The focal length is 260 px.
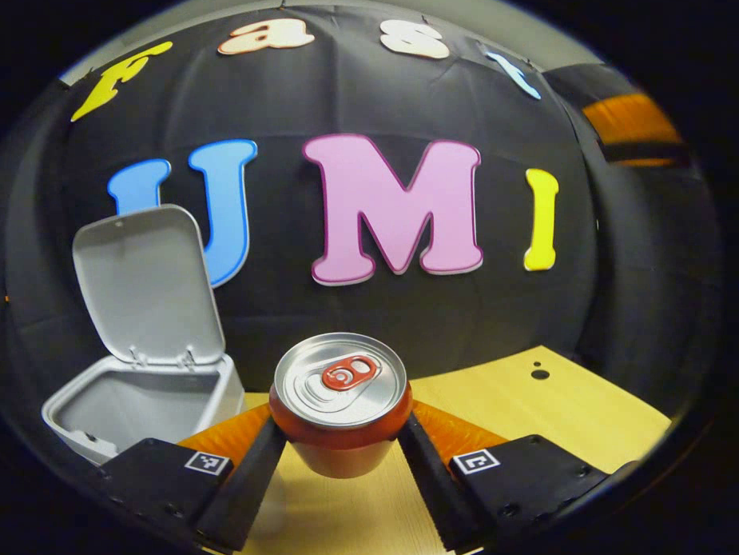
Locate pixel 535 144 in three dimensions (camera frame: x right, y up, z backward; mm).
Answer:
(456, 405, -486)

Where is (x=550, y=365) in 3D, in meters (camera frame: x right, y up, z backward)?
(0.551, -0.285, -0.582)

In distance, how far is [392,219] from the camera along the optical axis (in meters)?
0.458

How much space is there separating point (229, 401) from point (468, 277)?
512 millimetres

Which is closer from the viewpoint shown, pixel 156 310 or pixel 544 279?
pixel 156 310

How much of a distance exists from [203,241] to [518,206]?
0.688 meters

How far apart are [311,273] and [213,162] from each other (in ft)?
0.997

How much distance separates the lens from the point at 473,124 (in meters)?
0.454

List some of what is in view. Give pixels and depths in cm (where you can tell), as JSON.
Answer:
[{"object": "orange pop can", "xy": [341, 389], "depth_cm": 9.6}, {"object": "wooden table", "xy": [551, 413]}, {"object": "grey garbage bin", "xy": [140, 409]}]

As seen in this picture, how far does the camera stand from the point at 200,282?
21.7 centimetres

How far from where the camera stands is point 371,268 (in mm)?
481

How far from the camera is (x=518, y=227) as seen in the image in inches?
21.13

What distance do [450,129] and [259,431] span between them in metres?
0.609

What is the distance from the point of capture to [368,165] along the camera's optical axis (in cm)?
42.0

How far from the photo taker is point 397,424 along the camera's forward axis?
0.098m

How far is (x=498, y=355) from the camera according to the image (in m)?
0.650

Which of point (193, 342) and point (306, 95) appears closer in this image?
point (193, 342)
